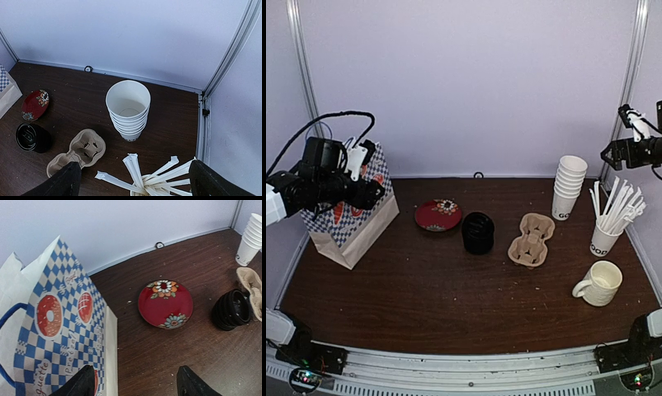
How far would the fingers have to move in a straight line to touch the brown pulp two-cup carrier near (78, 153)?
A) 9.6 centimetres
B) 35.6 centimetres
C) 68.4 centimetres
D) 18.5 centimetres

B)

